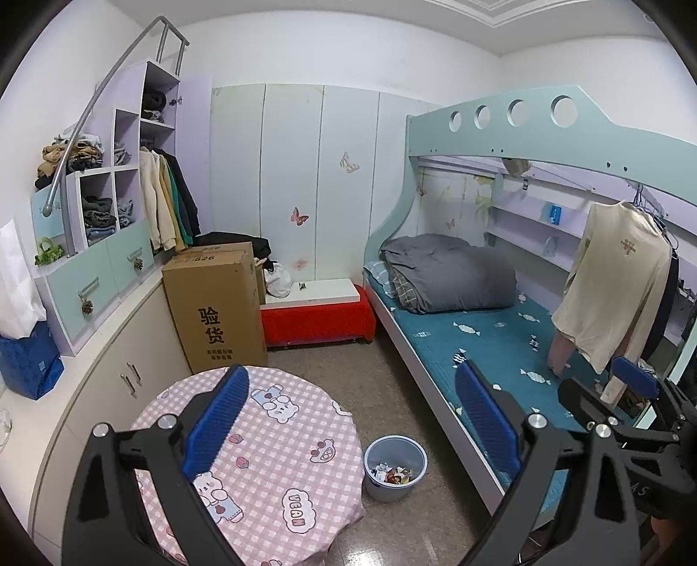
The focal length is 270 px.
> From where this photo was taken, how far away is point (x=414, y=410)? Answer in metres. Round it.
1.41 metres.
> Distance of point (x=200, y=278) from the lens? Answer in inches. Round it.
44 inches.
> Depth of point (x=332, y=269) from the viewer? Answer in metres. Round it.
2.07 metres.
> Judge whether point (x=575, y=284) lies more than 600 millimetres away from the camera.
Yes.
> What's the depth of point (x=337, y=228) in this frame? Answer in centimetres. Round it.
194 centimetres.
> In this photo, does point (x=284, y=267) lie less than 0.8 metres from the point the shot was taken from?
No.
